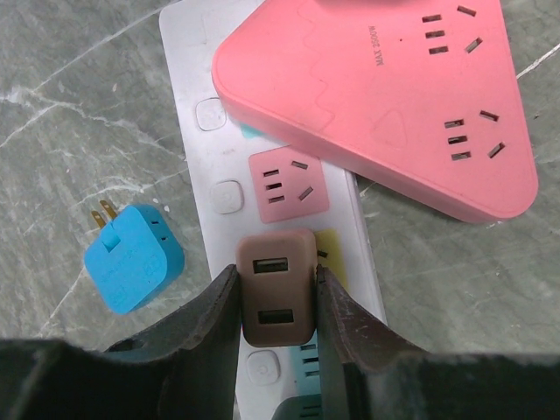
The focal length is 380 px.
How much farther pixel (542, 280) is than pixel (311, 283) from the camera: 4.7 centimeters.
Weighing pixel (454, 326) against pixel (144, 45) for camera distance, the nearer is pixel (454, 326).
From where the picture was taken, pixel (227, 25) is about 18.5 centimeters away.
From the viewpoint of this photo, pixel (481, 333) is 17.5 centimeters away.
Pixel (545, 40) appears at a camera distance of 15.8 centimeters.
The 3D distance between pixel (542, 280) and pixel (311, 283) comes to 12.0 centimeters.
